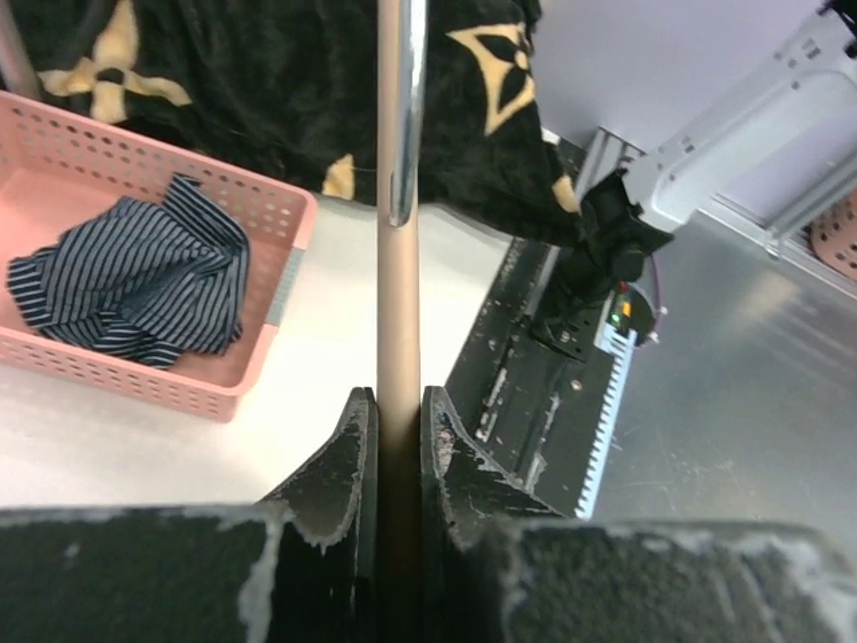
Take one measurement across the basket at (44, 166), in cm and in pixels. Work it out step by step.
Real span ≈ 21.5 cm
Opposite edges: (29, 368), (106, 126)
Span in the image = √((106 - 29)² + (368 - 126)²) = 254 px
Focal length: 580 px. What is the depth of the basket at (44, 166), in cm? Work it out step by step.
Depth = focal length · real span / span in the image = 580 · 21.5 / 254 = 49.1 cm
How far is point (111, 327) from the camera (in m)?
0.45
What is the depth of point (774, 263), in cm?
81.1
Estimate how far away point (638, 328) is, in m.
0.67
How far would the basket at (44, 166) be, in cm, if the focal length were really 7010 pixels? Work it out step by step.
Depth = focal length · real span / span in the image = 7010 · 21.5 / 254 = 593.4 cm
